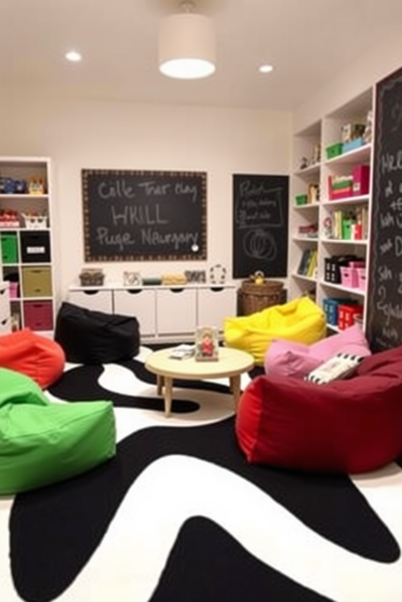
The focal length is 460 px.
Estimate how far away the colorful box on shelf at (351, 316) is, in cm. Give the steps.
Endpoints: (343, 303), (343, 330)
Real size ~ 24.9 cm
Apparent size = 330 - 303 = 27 px
Depth = focal length * real size / apparent size = 460 * 24.9 / 27 = 424.2 cm
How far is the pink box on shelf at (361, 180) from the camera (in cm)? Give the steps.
Endpoints: (360, 165), (360, 195)
Real size ~ 25.7 cm
Apparent size = 195 - 165 = 30 px
Depth = focal length * real size / apparent size = 460 * 25.7 / 30 = 394.1 cm
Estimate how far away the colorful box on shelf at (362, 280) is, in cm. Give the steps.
Endpoints: (361, 267), (362, 291)
Real size ~ 20.4 cm
Apparent size = sqrt((362 - 361)**2 + (291 - 267)**2) = 24 px
Depth = focal length * real size / apparent size = 460 * 20.4 / 24 = 391.0 cm
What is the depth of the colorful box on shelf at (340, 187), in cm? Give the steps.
Endpoints: (340, 176), (340, 198)
Real size ~ 21.2 cm
Apparent size = 198 - 176 = 22 px
Depth = focal length * real size / apparent size = 460 * 21.2 / 22 = 443.3 cm
